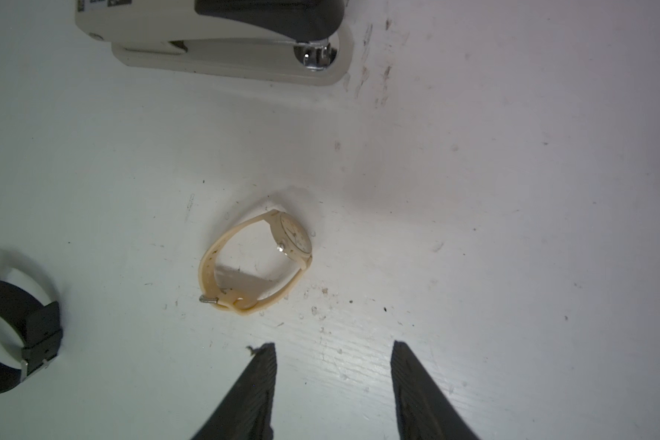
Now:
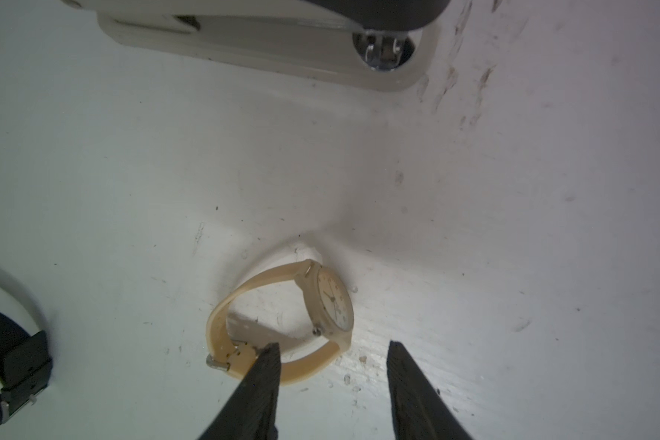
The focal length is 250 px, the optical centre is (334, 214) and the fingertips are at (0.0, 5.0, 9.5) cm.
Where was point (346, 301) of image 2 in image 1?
[306, 240]
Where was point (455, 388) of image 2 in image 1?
[396, 305]
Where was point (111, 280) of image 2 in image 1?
[117, 251]
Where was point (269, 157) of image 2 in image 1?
[241, 139]
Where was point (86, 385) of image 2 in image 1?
[93, 349]
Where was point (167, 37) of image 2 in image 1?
[163, 58]
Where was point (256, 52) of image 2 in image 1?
[228, 63]
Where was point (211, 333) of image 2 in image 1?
[202, 278]
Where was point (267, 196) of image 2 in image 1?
[241, 168]
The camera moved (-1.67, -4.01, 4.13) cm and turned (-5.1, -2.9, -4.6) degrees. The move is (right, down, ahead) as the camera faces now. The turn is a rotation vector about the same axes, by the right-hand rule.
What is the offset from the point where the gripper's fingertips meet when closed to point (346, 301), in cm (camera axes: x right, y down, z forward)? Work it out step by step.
In image 1: (306, 240)
Lens distortion: small
Without the rotation = (306, 240) rotated by (5.1, 2.9, 4.6) degrees = (318, 216)
Parallax in y = 216 - 301 = -85 px
Pixels from centre = 216 - 214 = 2 px
Depth = (focal length × move down - pixels from centre × move ahead) / parallax = (250 × (-4.01) - 2 × 4.13) / (-85) = (-1002.5 - 8.26) / (-85) = -1010.76 / (-85) = 11.9 cm
Right of the camera ≈ 0.6 cm
Down from the camera ≈ 3.9 cm
From the fingertips = (right, down, depth) - fingertips = (0.6, 3.9, 11.9) - (0.0, 5.0, 9.5) = (0.6, -1.1, 2.4) cm
Between the fingers? no
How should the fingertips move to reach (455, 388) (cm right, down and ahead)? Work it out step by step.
In image 1: (396, 305)
Lens distortion: small
Without the rotation = (396, 305) rotated by (5.1, 2.9, 4.6) degrees = (401, 287)
Parallax in y = 287 - 388 = -101 px
Pixels from centre = 287 - 214 = 73 px
Depth = (focal length × move down - pixels from centre × move ahead) / parallax = (250 × (-4.01) - 73 × 4.13) / (-101) = (-1002.5 - 301.49) / (-101) = -1303.99 / (-101) = 12.9 cm
Right of the camera ≈ 6.2 cm
Down from the camera ≈ 8.4 cm
From the fingertips = (right, down, depth) - fingertips = (6.2, 8.4, 12.9) - (0.0, 5.0, 9.5) = (6.2, 3.4, 3.4) cm
Between the fingers? no
